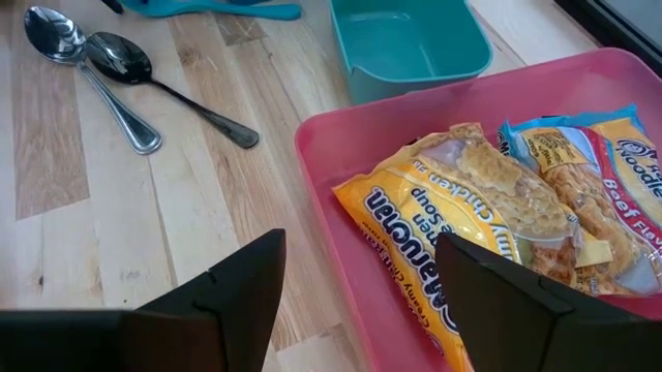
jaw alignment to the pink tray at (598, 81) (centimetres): 19.2 to the right, then 4.3 up
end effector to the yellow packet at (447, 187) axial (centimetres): 10.1
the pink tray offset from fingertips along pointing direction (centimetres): 17.1
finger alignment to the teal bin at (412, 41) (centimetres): 6.7 to the right, then 7.4 up
